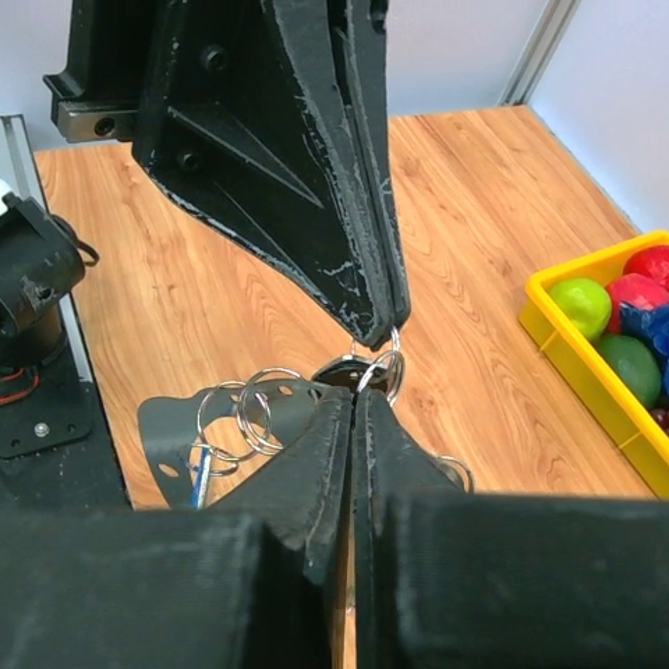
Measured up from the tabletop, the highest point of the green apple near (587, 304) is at 7.3 centimeters.
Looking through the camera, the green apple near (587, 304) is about 60.6 centimeters away.
